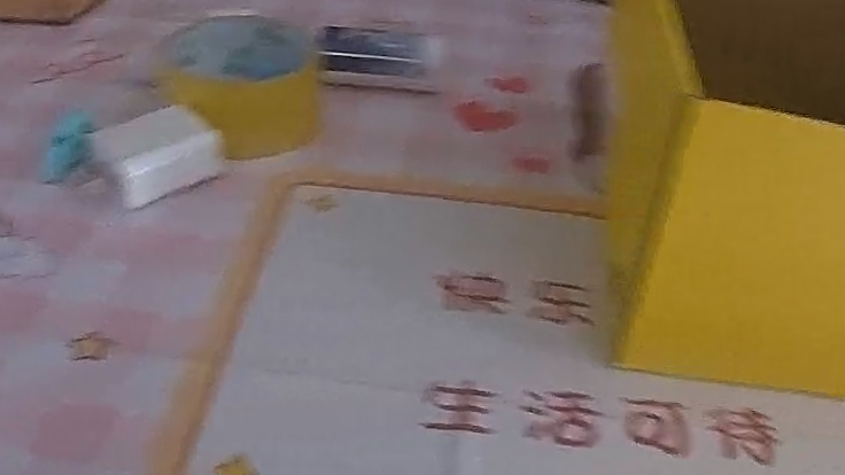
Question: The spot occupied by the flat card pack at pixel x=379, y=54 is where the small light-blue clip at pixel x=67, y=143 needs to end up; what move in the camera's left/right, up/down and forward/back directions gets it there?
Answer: right: 16.0 centimeters, up: 5.9 centimeters, forward: 5.7 centimeters

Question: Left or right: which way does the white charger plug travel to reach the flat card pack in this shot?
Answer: right

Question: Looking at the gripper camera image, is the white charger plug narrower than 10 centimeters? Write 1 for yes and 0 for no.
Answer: 1

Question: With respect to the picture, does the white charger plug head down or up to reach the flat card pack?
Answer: up

